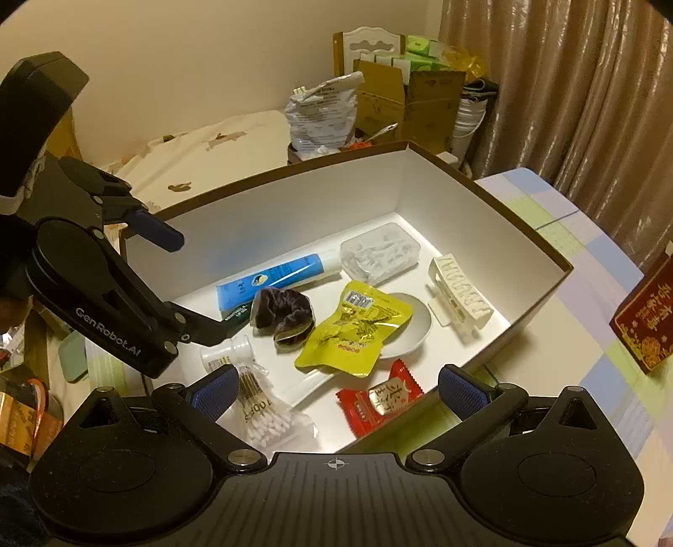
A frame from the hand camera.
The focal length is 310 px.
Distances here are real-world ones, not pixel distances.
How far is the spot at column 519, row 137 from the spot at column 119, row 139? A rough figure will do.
Around 193 centimetres.
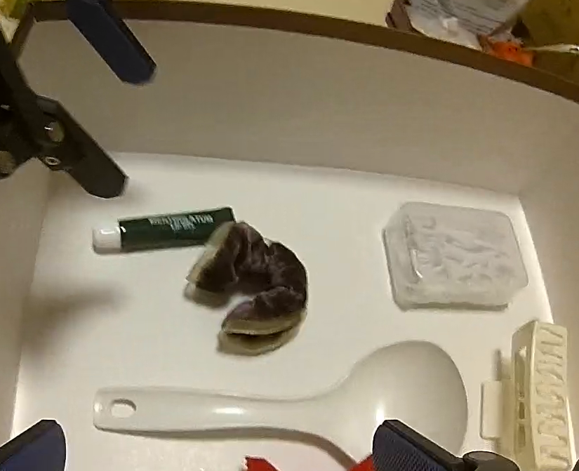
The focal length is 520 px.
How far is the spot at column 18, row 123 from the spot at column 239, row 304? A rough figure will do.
Around 16 centimetres.
